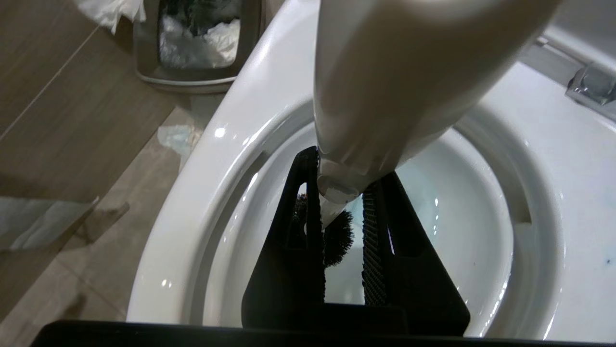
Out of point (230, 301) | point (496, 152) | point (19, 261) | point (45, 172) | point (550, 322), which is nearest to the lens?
point (550, 322)

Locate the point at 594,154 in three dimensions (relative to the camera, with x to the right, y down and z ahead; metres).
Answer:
(0.239, -0.013, 0.255)

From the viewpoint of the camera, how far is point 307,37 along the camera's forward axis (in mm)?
288

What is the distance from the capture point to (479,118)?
28.5cm

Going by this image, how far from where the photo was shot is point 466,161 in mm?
333

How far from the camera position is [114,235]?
0.69 metres

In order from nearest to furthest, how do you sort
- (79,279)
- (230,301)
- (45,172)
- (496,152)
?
(496,152) → (230,301) → (45,172) → (79,279)

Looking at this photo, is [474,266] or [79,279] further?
[79,279]

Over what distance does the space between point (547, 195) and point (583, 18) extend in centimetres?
13.5

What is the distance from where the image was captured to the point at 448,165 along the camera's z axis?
35.3cm

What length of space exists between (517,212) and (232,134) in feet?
0.94

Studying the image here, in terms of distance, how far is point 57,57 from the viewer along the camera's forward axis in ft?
1.49

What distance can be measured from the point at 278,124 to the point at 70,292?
0.70 meters

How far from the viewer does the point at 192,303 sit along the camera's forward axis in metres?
0.28

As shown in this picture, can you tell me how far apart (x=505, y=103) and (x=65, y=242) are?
86.1 cm

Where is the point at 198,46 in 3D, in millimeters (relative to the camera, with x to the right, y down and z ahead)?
(-178, -200, 498)

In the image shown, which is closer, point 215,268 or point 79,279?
point 215,268

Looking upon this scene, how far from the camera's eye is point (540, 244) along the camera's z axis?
0.27 metres

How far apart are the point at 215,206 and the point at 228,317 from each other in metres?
0.14

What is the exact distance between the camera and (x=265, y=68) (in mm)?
287

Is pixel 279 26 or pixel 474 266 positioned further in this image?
pixel 474 266

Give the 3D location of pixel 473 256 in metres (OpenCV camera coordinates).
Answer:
(0.183, 0.094, 0.341)

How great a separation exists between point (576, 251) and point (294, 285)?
0.28m
